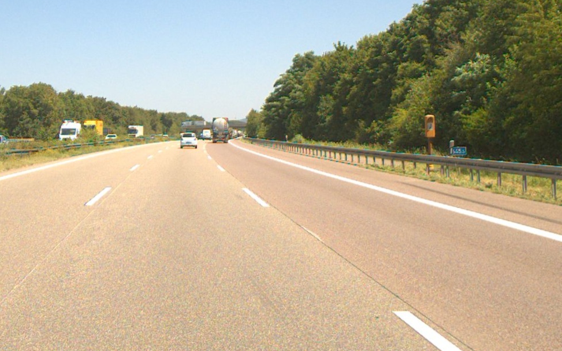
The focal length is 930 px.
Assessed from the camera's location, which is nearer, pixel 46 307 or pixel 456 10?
pixel 46 307

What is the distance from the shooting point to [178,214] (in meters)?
17.4

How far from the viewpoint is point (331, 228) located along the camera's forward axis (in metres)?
15.2

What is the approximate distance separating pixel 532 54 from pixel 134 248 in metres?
26.3

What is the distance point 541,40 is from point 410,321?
90.8ft

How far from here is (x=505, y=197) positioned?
2339 centimetres

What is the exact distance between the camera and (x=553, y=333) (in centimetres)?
752

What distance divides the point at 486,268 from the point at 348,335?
4.19m

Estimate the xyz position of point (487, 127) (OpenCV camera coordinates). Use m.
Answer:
(9.82, -2.24, 45.75)

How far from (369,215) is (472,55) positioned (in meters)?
37.6

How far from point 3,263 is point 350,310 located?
14.7 feet

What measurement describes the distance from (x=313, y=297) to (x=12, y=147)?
40.1 meters

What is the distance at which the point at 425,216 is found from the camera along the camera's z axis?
17826mm

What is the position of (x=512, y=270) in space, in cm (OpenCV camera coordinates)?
(258, 101, 1085)

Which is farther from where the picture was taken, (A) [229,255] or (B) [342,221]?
(B) [342,221]

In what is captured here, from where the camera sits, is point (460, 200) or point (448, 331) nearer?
point (448, 331)

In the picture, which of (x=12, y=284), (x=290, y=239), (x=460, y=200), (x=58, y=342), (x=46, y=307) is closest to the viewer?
(x=58, y=342)

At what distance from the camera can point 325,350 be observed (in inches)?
266

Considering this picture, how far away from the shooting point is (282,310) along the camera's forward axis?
8151 mm

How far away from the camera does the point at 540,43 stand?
112ft

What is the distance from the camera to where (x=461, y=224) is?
16276mm

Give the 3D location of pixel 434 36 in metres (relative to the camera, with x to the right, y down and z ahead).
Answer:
(11.95, -10.43, 74.05)

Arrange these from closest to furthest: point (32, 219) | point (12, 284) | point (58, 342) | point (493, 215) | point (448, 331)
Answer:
point (58, 342)
point (448, 331)
point (12, 284)
point (32, 219)
point (493, 215)
